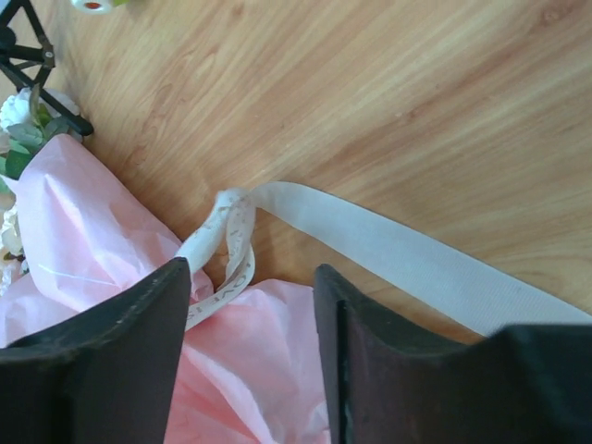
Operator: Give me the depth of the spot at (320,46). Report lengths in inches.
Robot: 7.7
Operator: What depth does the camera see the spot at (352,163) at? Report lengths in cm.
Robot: 19.1
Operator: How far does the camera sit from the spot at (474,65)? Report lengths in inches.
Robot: 6.0
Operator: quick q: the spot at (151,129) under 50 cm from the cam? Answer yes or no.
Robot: yes
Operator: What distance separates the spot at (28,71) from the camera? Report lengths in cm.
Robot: 45.0
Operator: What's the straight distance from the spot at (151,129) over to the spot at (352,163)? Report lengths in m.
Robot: 0.185
